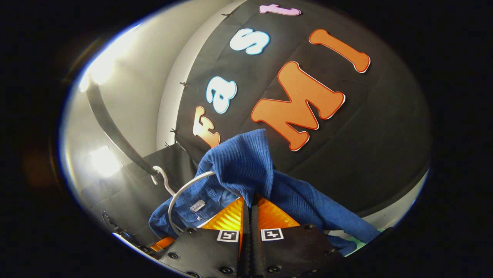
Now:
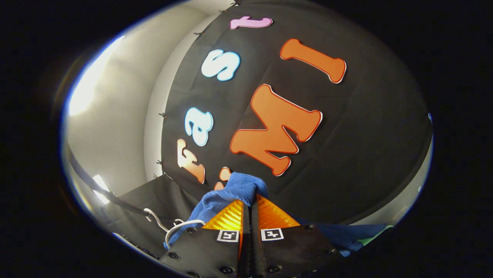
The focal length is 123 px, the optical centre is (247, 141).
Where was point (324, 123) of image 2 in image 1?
[346, 105]
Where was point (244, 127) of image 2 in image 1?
[268, 97]
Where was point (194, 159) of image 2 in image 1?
[211, 126]
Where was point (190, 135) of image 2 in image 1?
[210, 102]
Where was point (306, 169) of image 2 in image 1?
[321, 148]
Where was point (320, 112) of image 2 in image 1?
[343, 94]
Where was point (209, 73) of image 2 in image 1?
[237, 47]
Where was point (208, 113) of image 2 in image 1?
[232, 82]
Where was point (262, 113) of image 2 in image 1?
[288, 86]
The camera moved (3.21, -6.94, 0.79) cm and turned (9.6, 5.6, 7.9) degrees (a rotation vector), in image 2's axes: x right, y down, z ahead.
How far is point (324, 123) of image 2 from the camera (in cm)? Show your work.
In image 1: (346, 105)
Lens distortion: too large to triangulate
Depth by eye ≈ 42.8 cm
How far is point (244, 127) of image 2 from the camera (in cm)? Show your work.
In image 1: (268, 97)
Lens distortion: too large to triangulate
Depth by eye ≈ 57.6 cm
